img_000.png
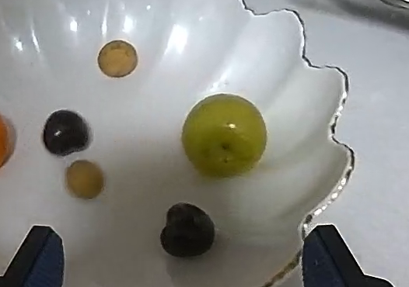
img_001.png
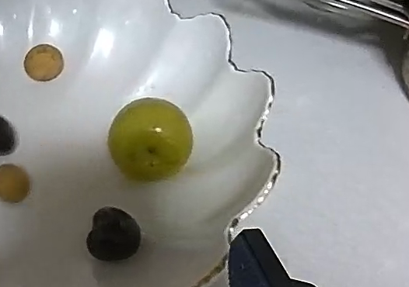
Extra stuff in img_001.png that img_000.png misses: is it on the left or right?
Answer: right
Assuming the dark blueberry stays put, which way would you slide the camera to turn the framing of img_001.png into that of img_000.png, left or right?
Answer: left
